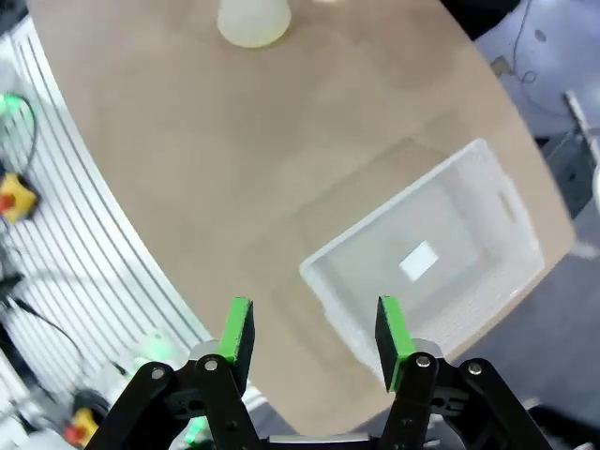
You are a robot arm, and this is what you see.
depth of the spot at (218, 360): 0.103 m.
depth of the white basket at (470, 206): 0.464 m.
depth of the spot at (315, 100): 0.447 m.
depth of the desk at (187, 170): 0.444 m.
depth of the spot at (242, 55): 0.438 m.
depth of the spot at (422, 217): 0.461 m.
